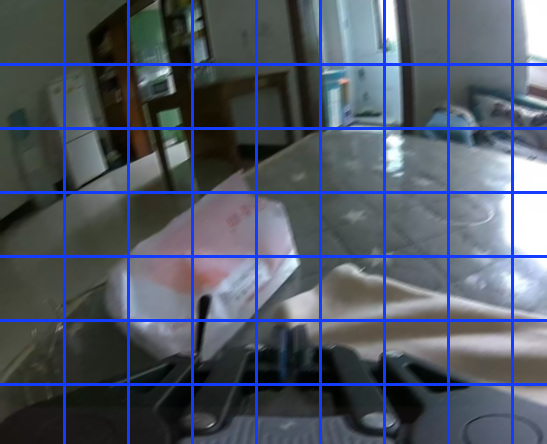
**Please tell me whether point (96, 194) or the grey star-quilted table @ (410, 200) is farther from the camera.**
point (96, 194)

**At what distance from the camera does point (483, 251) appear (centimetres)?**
20.7

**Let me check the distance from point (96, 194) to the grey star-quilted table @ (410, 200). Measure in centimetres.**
319.4

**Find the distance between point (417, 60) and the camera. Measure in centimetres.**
158.0

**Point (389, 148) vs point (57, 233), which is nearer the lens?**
point (389, 148)

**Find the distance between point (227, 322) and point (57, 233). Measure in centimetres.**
271.9

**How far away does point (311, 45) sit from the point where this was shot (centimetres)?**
200.9

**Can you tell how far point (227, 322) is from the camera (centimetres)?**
14.5

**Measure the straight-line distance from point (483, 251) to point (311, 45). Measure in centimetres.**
225.5

